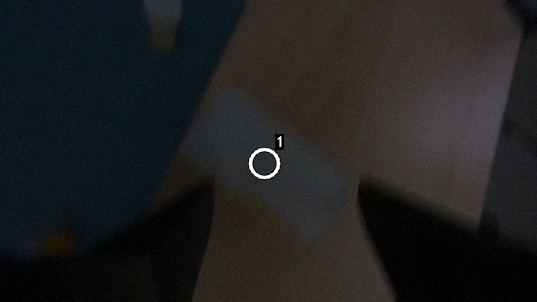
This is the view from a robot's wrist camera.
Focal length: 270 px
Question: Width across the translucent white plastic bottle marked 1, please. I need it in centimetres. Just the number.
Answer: 2.9

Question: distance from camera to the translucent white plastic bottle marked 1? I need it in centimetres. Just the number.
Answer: 10.4

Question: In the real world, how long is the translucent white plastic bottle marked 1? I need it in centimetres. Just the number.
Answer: 6.4

